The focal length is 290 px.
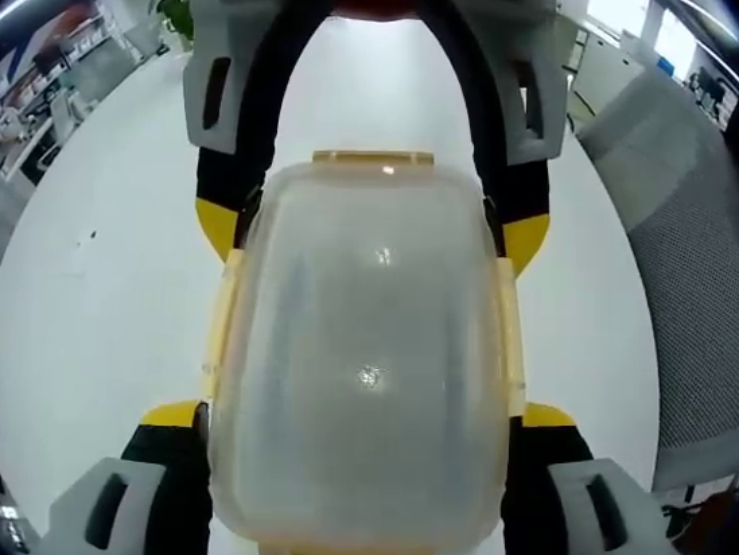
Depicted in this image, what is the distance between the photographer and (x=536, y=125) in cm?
7.3

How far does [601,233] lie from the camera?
0.647ft

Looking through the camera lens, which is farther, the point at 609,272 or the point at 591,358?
the point at 609,272

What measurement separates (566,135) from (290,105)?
0.341 m

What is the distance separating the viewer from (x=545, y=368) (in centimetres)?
15.3

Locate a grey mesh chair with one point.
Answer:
(708, 297)

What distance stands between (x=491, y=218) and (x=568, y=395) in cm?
13.8

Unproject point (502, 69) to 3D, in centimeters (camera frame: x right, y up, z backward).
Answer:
(4.0, 6.2, -6.1)

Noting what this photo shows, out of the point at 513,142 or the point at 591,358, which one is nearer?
the point at 513,142

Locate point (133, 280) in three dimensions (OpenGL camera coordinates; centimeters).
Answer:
(-20.9, -0.4, -18.9)

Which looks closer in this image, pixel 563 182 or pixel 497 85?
pixel 497 85

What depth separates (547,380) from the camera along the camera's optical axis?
0.149 meters

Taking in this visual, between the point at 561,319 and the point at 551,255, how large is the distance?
52mm

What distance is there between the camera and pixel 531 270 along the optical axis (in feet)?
0.601

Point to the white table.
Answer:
[96,297]

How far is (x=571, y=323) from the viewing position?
165mm

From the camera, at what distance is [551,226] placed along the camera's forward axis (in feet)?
0.655

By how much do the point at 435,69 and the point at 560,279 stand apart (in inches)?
13.05

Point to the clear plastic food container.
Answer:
(365, 350)

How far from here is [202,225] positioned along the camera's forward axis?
0.348 feet
